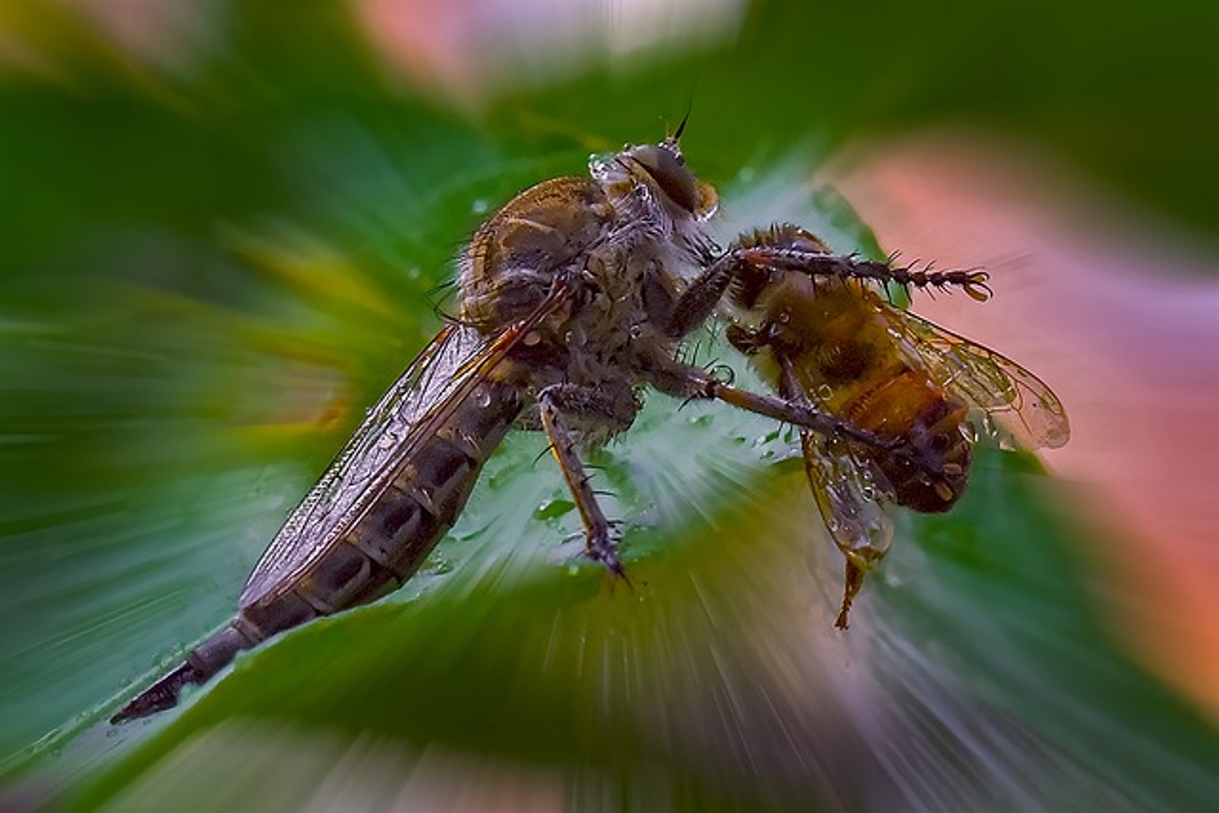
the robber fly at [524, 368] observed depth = 7 centimetres.
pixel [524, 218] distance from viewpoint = 7 centimetres.
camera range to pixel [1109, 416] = 6 centimetres.
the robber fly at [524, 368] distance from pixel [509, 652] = 2 centimetres.
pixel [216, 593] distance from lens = 6 centimetres.
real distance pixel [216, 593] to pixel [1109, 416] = 3 centimetres.
